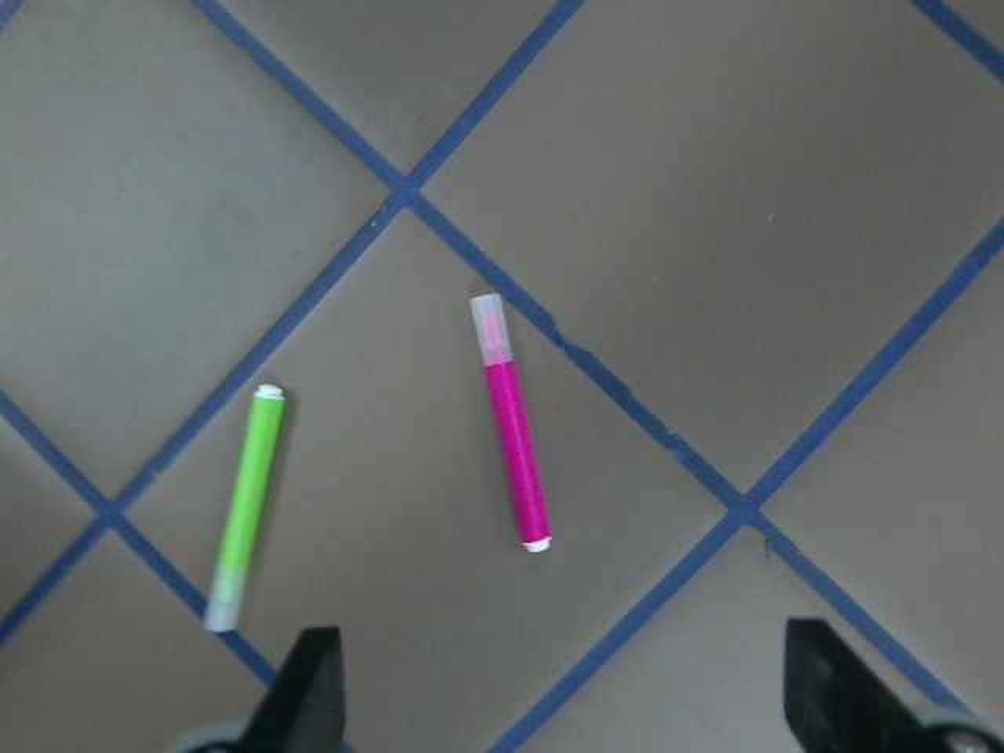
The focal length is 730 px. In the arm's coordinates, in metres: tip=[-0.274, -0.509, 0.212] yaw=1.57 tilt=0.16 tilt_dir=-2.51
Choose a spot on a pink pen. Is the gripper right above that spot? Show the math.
Pink pen: at (487, 306)
Going straight down, the gripper lands at: (571, 505)
Error right in the image ~ -0.040 m
Error up in the image ~ 0.102 m
Image right, in the arm's axes = (cos(yaw), sin(yaw)) = (cos(1.57), sin(1.57)) = (0.001, 1.000)
Image up, in the arm's axes = (-sin(yaw), cos(yaw)) = (-1.000, 0.001)
Move = error right * image right + error up * image up = -0.040 * (0.001, 1.000) + 0.102 * (-1.000, 0.001) = (-0.102, -0.040) m
Target = tip + move = (-0.274, -0.509) + (-0.102, -0.040) = (-0.376, -0.549) m
Distance to move = sqrt((-0.102)**2 + (-0.040)**2) = 0.110 m
Lined up (within 0.02 m)? 0.110 >= 0.02, so no
